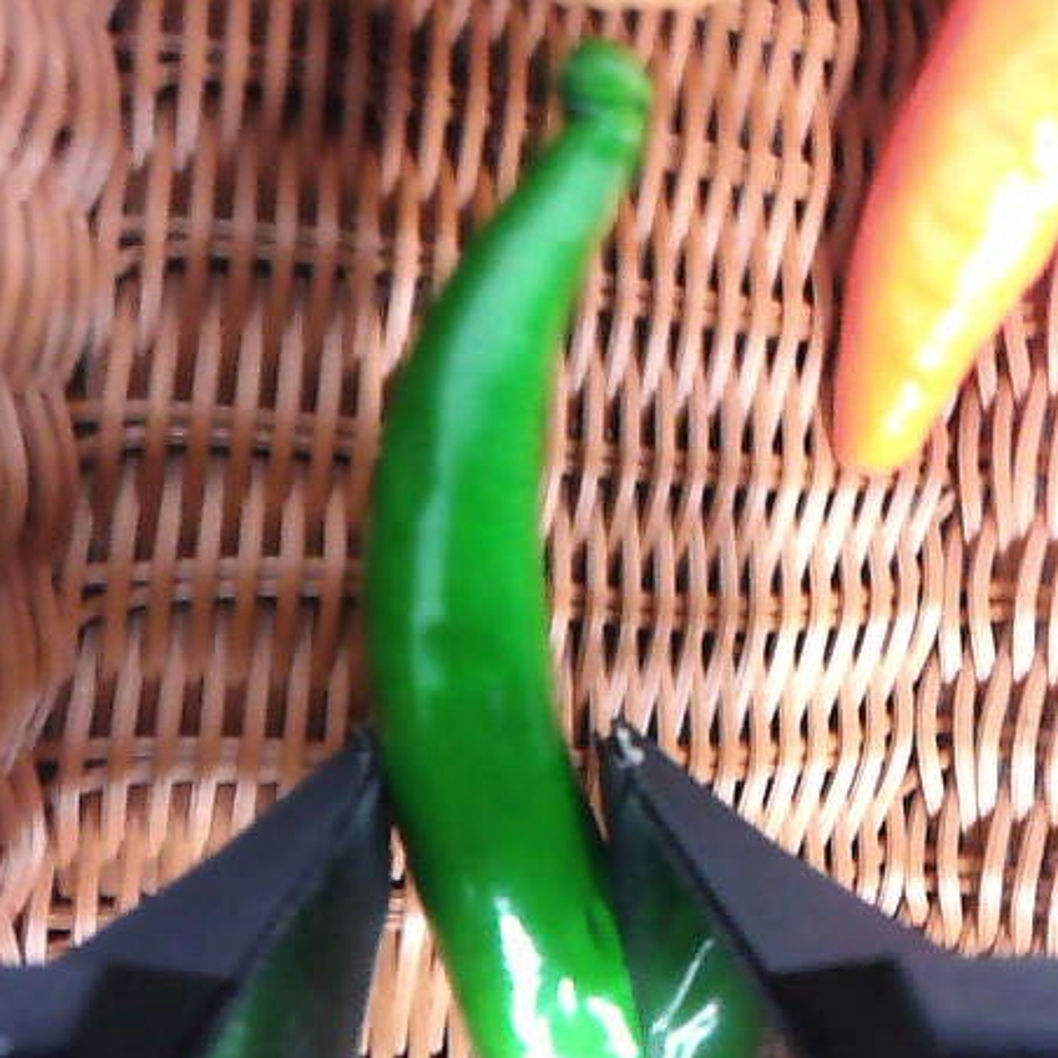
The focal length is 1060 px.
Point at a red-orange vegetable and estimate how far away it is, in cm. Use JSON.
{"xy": [986, 179], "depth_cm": 14.1}
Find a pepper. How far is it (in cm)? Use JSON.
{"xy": [483, 682], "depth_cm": 11.0}
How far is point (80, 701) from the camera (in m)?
0.131
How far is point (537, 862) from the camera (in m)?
0.094
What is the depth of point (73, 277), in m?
0.126
